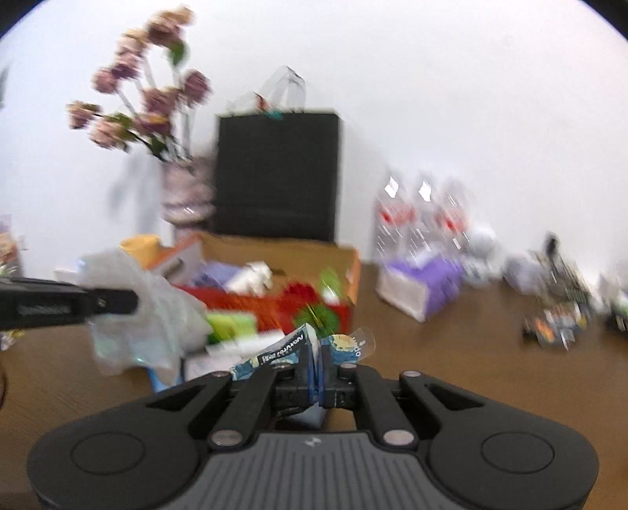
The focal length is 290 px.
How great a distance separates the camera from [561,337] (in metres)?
0.357

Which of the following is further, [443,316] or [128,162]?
[128,162]

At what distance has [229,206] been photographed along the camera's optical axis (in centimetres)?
56.0

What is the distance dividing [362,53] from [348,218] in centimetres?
38.6

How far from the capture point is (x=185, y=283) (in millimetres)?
515

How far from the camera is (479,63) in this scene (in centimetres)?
43.0

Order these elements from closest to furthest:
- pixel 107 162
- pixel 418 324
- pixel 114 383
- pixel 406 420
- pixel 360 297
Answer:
pixel 406 420 → pixel 114 383 → pixel 418 324 → pixel 360 297 → pixel 107 162

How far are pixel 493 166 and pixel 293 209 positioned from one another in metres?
0.456

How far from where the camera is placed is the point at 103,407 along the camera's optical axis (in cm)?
23.3

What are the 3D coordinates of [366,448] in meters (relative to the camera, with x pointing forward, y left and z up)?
(0.052, -0.011, -0.034)

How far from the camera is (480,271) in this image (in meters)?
0.572

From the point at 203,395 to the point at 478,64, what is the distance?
0.739 meters

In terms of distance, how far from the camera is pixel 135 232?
0.761 metres

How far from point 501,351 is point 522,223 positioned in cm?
38.8

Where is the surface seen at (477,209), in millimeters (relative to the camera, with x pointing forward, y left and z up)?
(574, -368, 165)

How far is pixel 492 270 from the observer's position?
2.035 feet

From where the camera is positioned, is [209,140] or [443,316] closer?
[443,316]

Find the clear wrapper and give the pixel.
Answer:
(145, 314)
